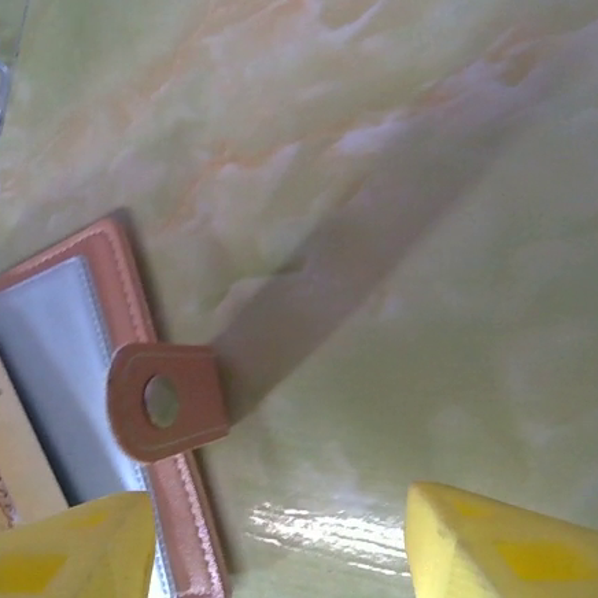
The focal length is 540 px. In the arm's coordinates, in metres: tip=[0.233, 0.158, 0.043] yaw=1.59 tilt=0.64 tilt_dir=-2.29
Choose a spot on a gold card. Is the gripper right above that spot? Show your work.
Gold card: pixel (0, 476)
Going straight down, the gripper lands at: (345, 459)
Error right in the picture ≈ -0.107 m
Error up in the picture ≈ -0.016 m
Picture right, in the arm's axes = (cos(yaw), sin(yaw)) = (cos(1.59), sin(1.59)) = (-0.019, 1.000)
Picture up, in the arm's axes = (-sin(yaw), cos(yaw)) = (-1.000, -0.019)
Move = error right · picture right + error up · picture up = -0.107 · (-0.019, 1.000) + (-0.016) · (-1.000, -0.019) = (0.018, -0.107) m
New position = tip + move = (0.233, 0.158) + (0.018, -0.107) = (0.251, 0.051) m
Distance to move = √(0.018² + (-0.107)²) = 0.109 m
Lined up (within 0.02 m)? 0.109 ≥ 0.02, so no
